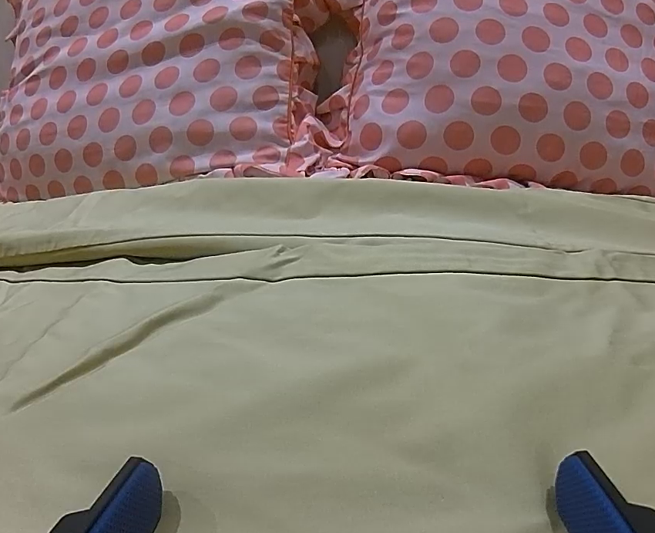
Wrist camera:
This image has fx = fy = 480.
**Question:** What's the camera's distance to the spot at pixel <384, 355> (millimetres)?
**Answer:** About 167 millimetres.

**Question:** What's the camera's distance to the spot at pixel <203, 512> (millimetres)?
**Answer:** About 104 millimetres.

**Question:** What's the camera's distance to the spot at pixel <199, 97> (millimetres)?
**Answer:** About 482 millimetres.

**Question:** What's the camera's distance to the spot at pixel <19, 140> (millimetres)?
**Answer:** About 504 millimetres.

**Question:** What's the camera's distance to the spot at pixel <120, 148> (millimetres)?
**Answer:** About 489 millimetres.

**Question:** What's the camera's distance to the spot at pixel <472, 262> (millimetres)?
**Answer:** About 238 millimetres.

